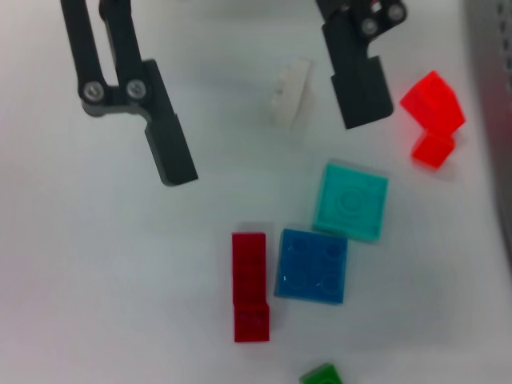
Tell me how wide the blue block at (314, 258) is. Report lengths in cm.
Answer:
approx. 3cm
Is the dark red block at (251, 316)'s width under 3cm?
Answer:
yes
